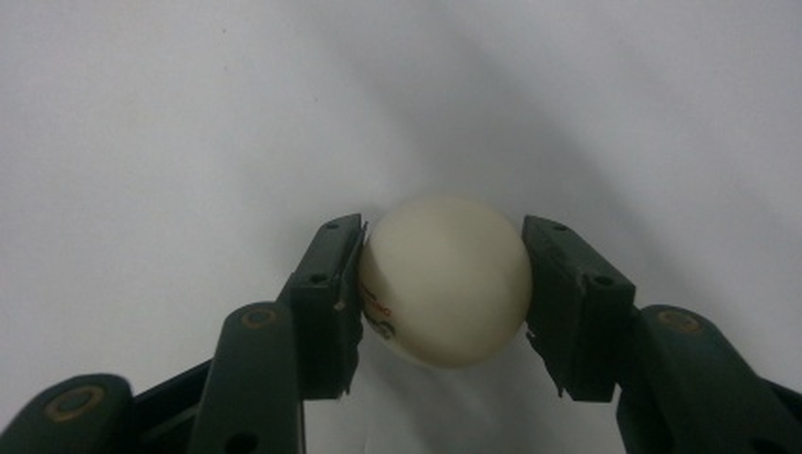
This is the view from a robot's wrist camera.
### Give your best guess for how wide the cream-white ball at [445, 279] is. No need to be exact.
Somewhere near 3 centimetres.

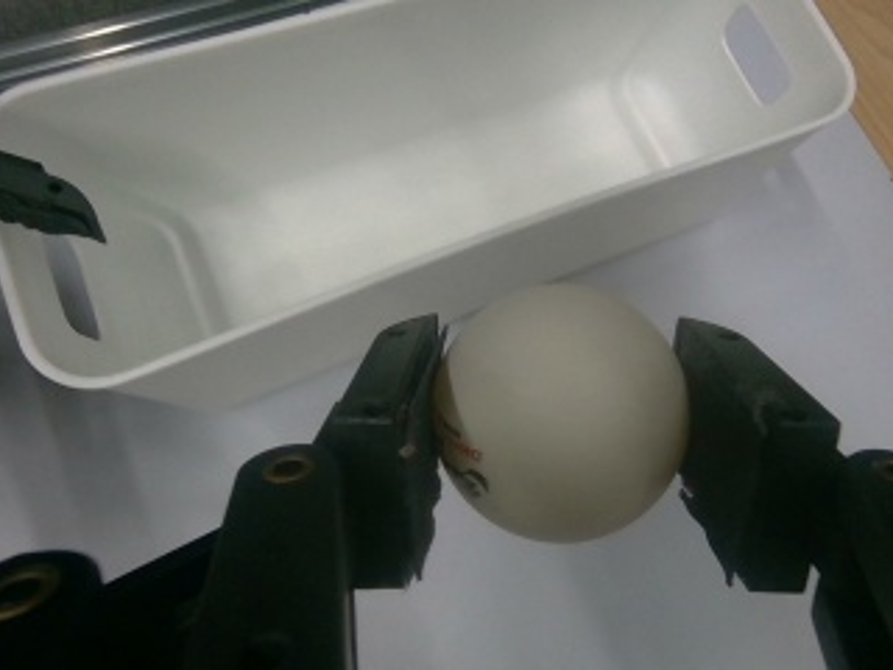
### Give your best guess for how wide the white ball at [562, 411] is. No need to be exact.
Somewhere near 4 centimetres.

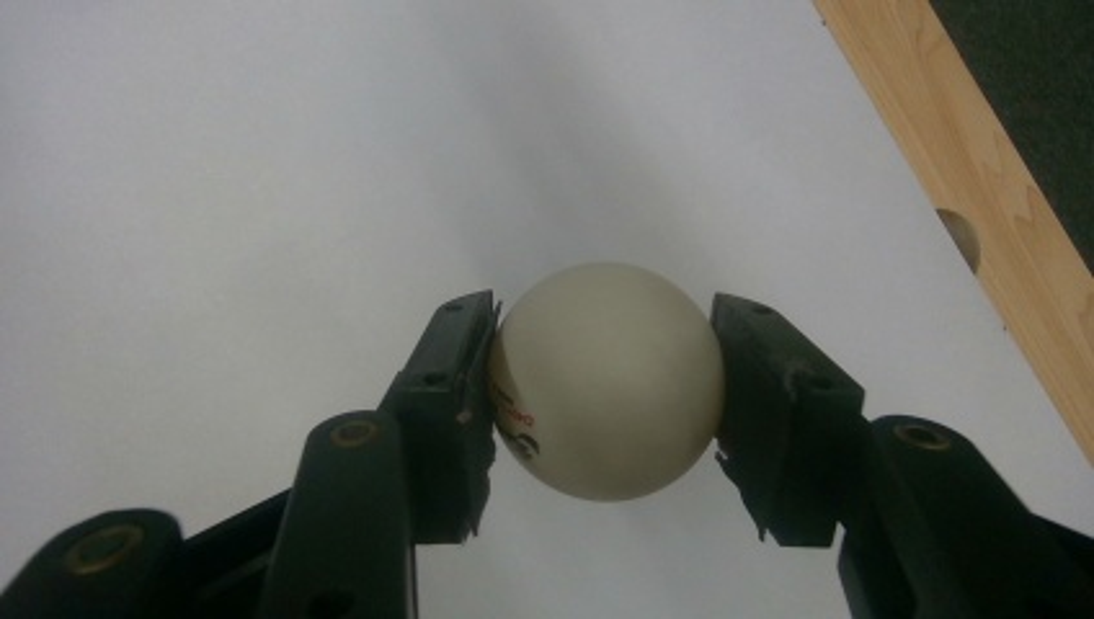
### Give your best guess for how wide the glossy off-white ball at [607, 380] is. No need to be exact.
Somewhere near 4 centimetres.

